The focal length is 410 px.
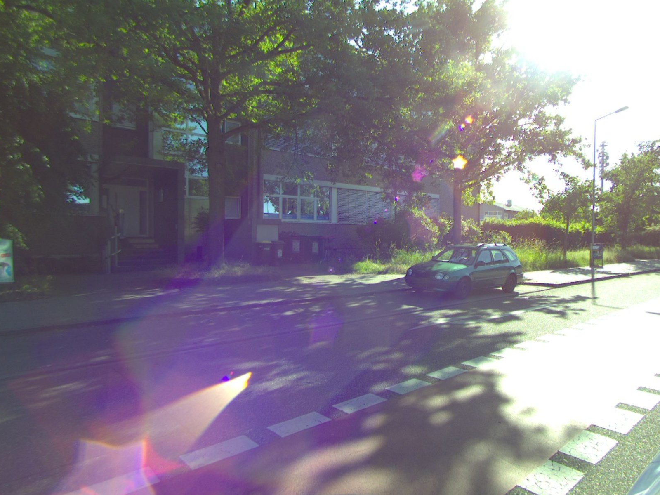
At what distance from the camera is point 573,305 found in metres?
9.46

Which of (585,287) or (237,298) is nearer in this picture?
(237,298)

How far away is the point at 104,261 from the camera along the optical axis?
15.0 metres

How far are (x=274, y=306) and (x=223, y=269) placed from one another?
11.3 feet

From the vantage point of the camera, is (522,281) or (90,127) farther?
(522,281)

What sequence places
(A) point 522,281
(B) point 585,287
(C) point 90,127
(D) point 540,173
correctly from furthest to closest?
1. (D) point 540,173
2. (A) point 522,281
3. (B) point 585,287
4. (C) point 90,127

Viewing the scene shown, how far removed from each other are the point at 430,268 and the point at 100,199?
46.0 ft

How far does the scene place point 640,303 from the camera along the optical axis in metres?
9.48

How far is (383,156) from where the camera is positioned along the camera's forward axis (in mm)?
12618

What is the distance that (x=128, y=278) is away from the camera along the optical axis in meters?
12.4

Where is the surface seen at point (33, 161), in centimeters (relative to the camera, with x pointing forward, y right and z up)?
(1193, -836, 233)

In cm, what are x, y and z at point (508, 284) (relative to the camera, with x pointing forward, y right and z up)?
(1198, 534, -105)

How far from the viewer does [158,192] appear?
60.0ft

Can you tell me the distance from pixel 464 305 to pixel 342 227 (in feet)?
52.7

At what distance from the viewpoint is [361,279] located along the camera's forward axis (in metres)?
13.2

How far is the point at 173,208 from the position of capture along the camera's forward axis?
1618 cm

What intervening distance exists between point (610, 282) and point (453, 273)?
26.5 feet

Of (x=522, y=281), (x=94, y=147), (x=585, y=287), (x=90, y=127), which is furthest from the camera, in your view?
(x=94, y=147)

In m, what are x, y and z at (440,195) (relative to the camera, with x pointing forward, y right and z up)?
(31.21, 8.55, 3.85)

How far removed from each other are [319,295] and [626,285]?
10.9m

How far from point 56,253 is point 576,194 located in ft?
92.5

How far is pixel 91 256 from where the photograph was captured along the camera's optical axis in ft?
53.3

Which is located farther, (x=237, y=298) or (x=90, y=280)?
(x=90, y=280)
